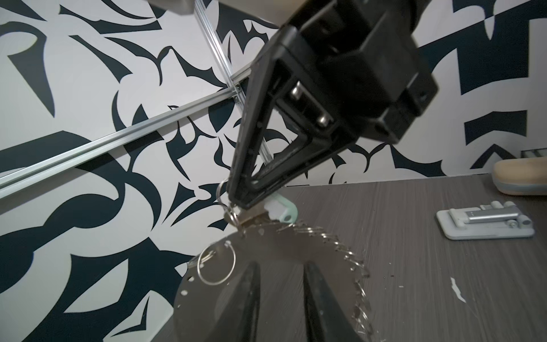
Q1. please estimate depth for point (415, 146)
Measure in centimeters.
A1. about 54.0 cm

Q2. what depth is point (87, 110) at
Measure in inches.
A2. about 17.1 in

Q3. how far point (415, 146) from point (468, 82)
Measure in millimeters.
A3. about 173 mm

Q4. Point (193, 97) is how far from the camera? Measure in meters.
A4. about 0.636 m

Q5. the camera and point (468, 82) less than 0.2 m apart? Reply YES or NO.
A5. NO

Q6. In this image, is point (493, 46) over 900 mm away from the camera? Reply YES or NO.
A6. NO

